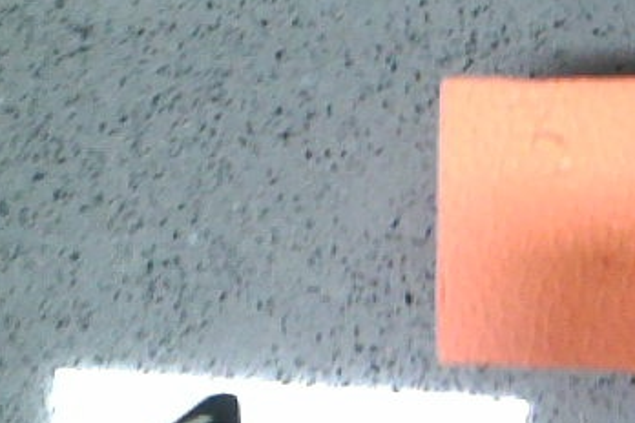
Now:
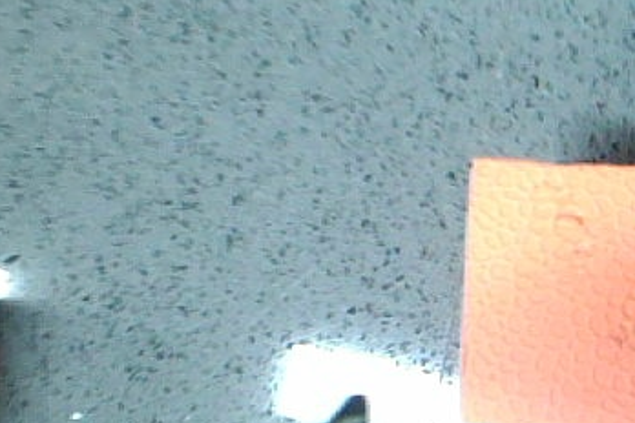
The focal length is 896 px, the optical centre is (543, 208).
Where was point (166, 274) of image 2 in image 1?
out of view
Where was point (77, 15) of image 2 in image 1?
out of view
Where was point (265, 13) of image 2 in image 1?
out of view
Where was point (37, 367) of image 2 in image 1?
out of view
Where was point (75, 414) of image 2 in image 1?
out of view
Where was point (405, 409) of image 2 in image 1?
out of view
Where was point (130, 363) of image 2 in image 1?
out of view
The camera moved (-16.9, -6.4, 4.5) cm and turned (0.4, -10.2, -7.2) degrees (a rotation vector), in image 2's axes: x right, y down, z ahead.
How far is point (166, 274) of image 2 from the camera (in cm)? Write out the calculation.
In image 1: out of view, so can't triangulate
Depth by eye ≈ 28.1 cm
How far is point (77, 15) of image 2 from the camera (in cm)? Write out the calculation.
In image 1: out of view, so can't triangulate
Depth by eye ≈ 29.2 cm
